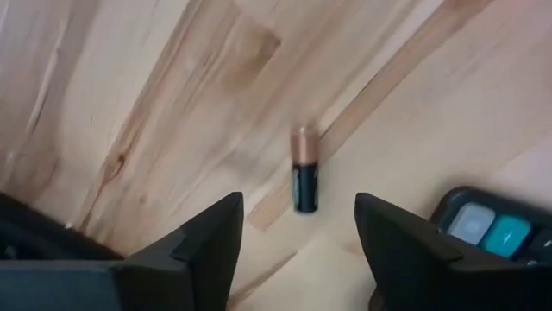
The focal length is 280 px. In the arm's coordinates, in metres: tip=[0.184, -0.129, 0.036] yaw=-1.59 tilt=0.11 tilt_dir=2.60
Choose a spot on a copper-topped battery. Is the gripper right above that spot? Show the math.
Copper-topped battery: pixel (305, 138)
Where the gripper would land: (301, 156)
Error right in the image ≈ 0.002 m
Error up in the image ≈ 0.009 m
Image right, in the arm's axes = (cos(yaw), sin(yaw)) = (cos(-1.59), sin(-1.59)) = (-0.019, -1.000)
Image up, in the arm's axes = (-sin(yaw), cos(yaw)) = (1.000, -0.019)
Move = error right · image right + error up · image up = 0.002 · (-0.019, -1.000) + 0.009 · (1.000, -0.019) = (0.009, -0.002) m
Goal = tip + move = (0.184, -0.129) + (0.009, -0.002) = (0.193, -0.131) m
Length of the move = √(0.009² + (-0.002)²) = 0.009 m
Lined up (within 0.02 m)? 0.009 < 0.02, so yes
